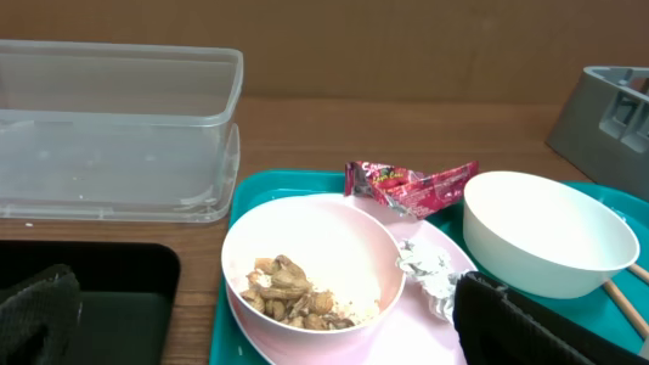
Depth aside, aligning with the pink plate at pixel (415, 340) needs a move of 0.097 m right and 0.155 m down.
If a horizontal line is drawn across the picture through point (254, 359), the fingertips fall above it.
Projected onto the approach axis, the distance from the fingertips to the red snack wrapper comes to 0.237 m.
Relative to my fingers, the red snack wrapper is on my right.
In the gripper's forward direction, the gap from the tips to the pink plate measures 0.106 m.
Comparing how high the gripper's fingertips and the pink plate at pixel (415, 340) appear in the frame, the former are higher.
